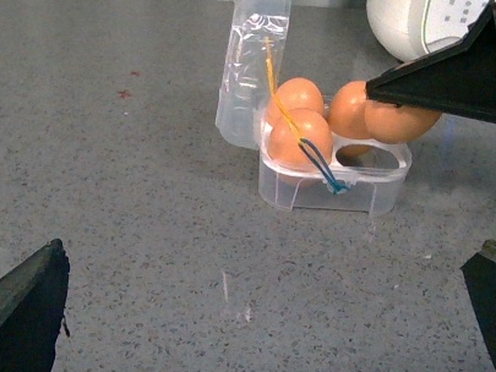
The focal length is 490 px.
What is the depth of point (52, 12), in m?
0.664
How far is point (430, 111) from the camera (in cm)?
28.7
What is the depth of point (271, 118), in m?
0.324
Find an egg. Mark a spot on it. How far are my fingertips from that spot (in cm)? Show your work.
Where the fingertips would meet: at (266, 258), depth ≈ 10.2 cm
Egg: at (393, 124), depth ≈ 29.8 cm
Forward = object depth − fingertip depth = 29.8 − 10.2 = 19.6 cm
Right of the fingertips ≈ 9.5 cm
Down from the fingertips ≈ -4.0 cm
Straight-line distance = √(forward² + right² + down²) = √(19.6² + 9.5² + (-4.0)²) = 22.1 cm
